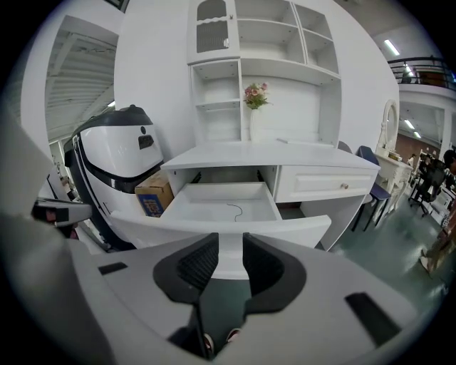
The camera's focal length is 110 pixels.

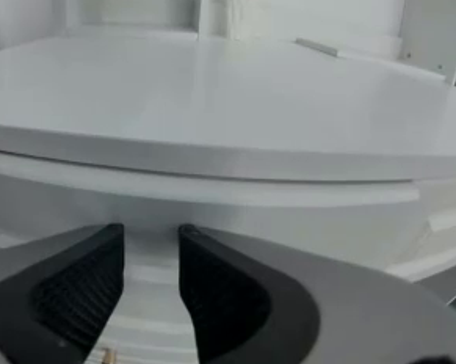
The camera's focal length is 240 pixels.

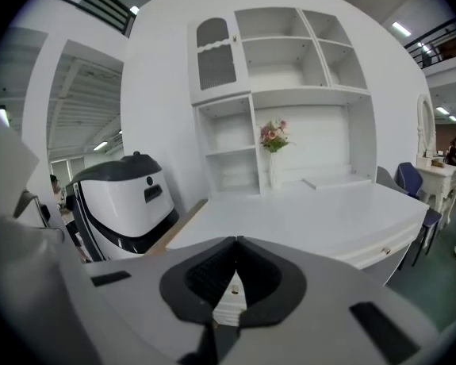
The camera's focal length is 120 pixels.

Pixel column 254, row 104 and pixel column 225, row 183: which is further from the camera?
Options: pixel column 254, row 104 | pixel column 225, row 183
pixel column 225, row 183
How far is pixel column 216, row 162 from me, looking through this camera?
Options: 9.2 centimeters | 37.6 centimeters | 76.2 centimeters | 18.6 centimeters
76.2 centimeters
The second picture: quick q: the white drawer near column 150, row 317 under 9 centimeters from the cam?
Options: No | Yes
No
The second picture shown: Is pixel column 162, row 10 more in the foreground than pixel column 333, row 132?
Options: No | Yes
No
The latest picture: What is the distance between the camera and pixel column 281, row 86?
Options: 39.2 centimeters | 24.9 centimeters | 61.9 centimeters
61.9 centimeters
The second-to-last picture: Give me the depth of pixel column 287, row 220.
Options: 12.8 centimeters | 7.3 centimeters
12.8 centimeters
